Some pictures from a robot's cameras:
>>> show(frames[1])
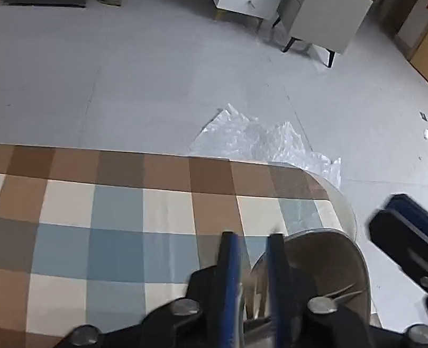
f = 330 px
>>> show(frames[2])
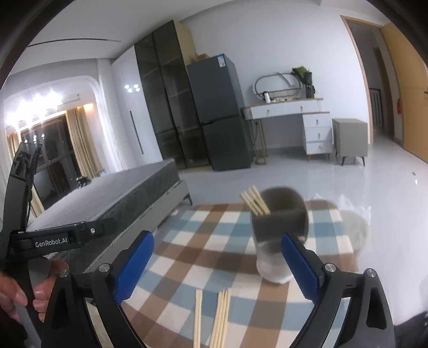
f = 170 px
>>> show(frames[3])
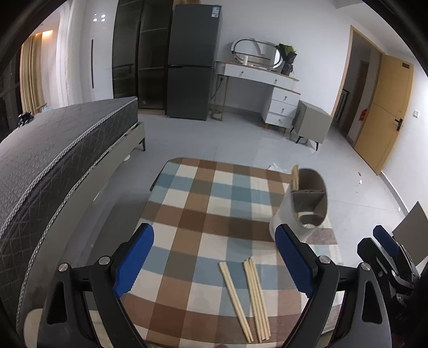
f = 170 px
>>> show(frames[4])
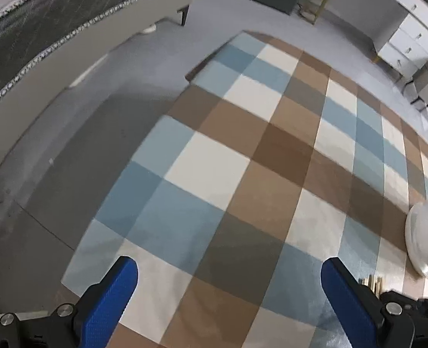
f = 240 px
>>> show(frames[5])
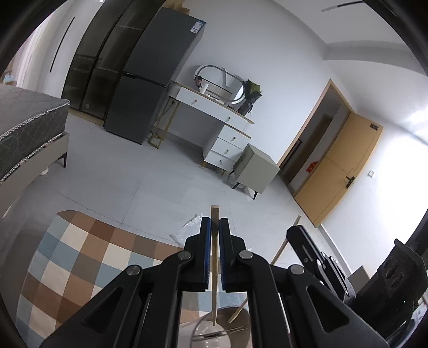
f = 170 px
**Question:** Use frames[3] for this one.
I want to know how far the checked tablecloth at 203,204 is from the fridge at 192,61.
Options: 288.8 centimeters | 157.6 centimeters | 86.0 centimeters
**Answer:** 157.6 centimeters

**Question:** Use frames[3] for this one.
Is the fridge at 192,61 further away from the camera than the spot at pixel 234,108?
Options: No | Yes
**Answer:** No

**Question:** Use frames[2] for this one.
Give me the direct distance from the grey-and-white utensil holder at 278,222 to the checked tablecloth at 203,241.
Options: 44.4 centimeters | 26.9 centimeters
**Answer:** 26.9 centimeters

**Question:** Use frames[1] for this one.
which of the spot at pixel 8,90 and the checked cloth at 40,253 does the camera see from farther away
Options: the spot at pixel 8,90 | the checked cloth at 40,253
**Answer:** the spot at pixel 8,90

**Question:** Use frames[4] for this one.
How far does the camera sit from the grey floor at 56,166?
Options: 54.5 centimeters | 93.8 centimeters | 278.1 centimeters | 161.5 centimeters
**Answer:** 54.5 centimeters

